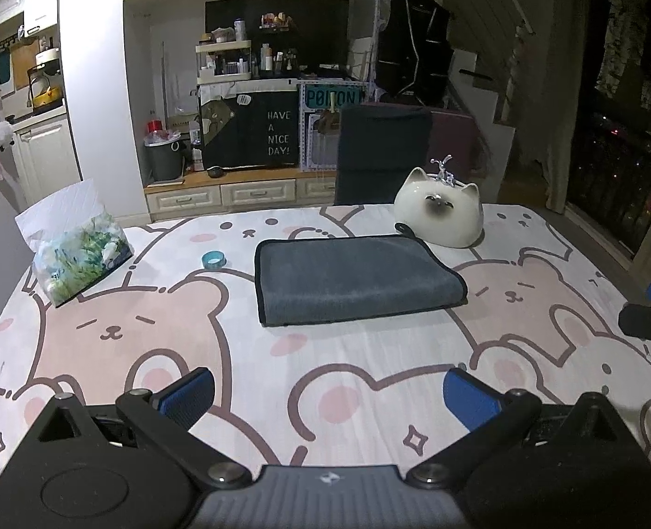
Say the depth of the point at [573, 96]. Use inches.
83.7
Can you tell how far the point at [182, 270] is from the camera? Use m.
0.533
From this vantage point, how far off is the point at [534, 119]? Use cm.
247.0
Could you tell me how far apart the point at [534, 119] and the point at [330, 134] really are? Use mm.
1910
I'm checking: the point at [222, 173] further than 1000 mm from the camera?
Yes.
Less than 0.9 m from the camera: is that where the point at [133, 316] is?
Yes.
